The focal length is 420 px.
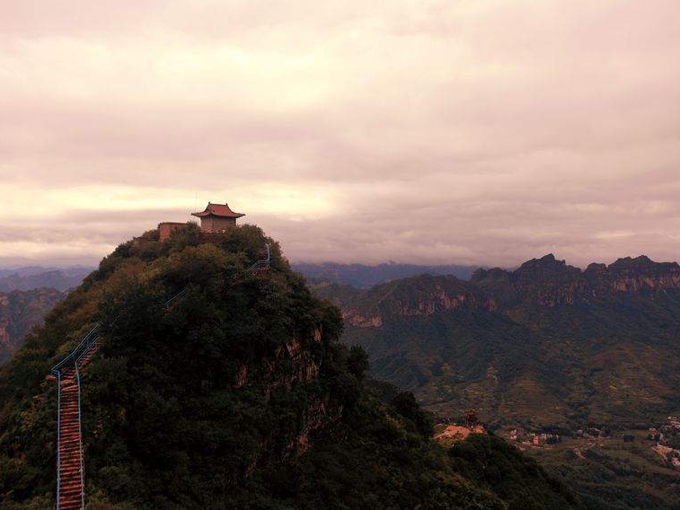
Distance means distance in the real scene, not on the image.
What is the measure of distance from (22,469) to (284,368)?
19893mm

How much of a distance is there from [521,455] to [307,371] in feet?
154

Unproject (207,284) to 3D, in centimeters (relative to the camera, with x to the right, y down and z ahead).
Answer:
(-1226, 276, 3840)

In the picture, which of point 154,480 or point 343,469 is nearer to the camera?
point 154,480

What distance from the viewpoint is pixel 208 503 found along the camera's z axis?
26.7m

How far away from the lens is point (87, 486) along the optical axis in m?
22.7

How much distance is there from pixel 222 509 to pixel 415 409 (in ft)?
121

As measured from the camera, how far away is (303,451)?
37879 mm

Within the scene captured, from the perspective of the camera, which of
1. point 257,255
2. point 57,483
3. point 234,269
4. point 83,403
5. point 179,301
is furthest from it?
point 257,255

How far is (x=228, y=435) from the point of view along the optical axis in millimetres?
29493

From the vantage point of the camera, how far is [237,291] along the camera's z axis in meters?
39.3

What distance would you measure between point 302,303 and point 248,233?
1562cm

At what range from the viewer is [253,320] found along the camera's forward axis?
36.4m

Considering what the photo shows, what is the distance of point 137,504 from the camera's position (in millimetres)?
23531

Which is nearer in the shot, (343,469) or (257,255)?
(343,469)

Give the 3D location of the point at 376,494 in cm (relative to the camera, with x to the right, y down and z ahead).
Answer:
(325, 2174, 3800)

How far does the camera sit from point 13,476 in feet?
72.1

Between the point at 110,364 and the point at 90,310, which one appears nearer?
the point at 110,364

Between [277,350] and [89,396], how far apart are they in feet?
49.6

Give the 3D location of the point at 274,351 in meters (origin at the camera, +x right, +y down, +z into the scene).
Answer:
(-5.89, 8.64, 37.19)

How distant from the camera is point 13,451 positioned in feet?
77.3

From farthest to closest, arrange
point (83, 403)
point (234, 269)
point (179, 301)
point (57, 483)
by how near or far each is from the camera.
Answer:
point (234, 269), point (179, 301), point (83, 403), point (57, 483)

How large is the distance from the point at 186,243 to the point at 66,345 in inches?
973
